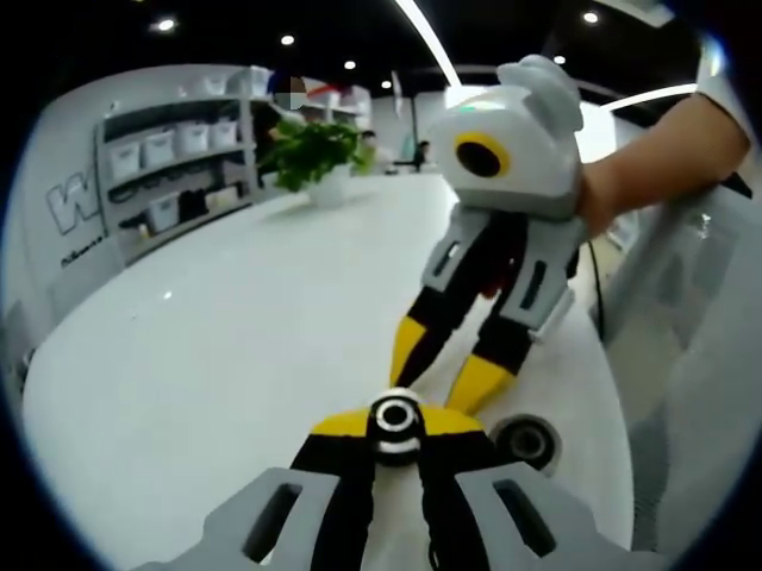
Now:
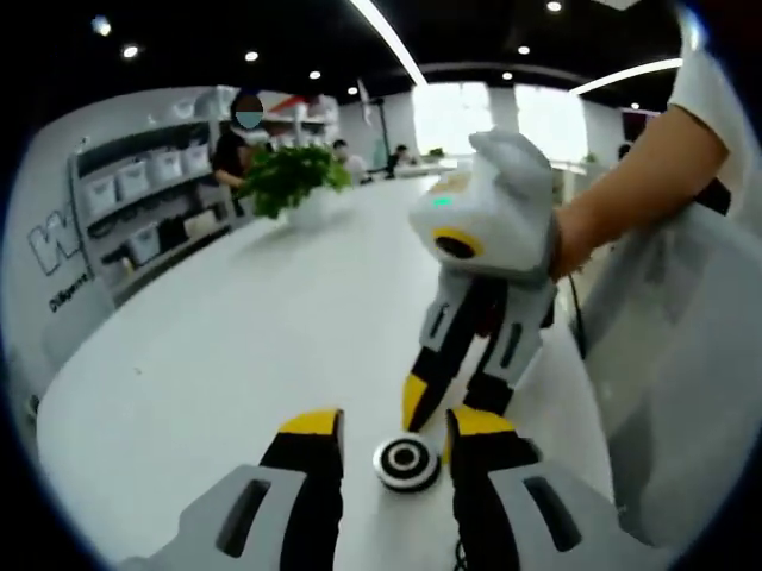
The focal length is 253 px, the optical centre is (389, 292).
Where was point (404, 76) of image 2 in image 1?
[438, 75]
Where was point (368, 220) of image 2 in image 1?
[389, 202]
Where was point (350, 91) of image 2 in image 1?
[384, 84]
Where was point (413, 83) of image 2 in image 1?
[447, 83]
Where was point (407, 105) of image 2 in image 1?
[440, 103]
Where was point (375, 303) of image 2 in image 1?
[386, 268]
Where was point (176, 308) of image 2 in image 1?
[185, 265]
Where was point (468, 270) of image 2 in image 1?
[486, 204]
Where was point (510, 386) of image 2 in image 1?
[530, 332]
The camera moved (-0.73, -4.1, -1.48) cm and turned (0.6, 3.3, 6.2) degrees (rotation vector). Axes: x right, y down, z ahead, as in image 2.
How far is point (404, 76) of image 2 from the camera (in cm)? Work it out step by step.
Same point in image 1: (438, 75)
Lens distortion: too large to triangulate
Depth ≈ 362.7 cm
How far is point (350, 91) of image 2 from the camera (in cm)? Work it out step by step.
Same point in image 1: (384, 84)
Lens distortion: too large to triangulate
Depth ≈ 388.3 cm
